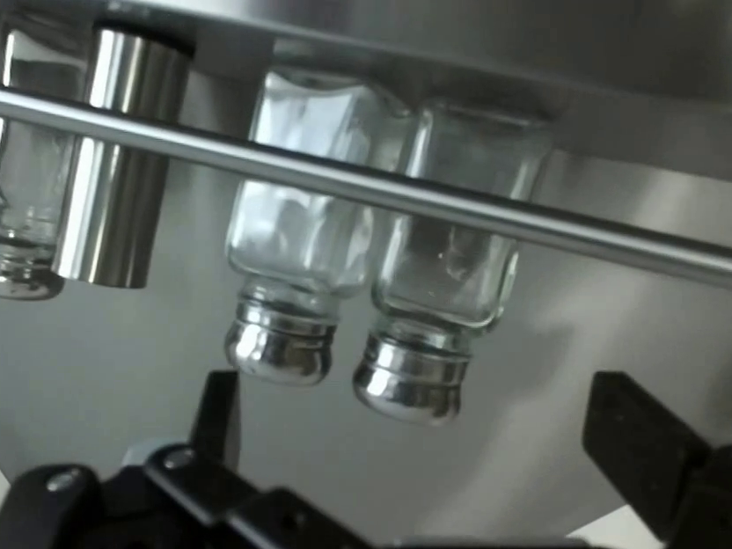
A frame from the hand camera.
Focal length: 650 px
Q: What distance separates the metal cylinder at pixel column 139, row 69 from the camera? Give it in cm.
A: 20.4 centimetres
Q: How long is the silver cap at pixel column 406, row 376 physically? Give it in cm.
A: 3.3 centimetres
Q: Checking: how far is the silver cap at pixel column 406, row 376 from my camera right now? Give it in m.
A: 0.198 metres
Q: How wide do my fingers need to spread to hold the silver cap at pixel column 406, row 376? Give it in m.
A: 0.023 metres
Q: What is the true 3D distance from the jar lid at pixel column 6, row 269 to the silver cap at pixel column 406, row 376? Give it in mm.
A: 150 millimetres
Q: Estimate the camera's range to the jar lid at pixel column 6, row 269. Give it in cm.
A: 23.8 centimetres
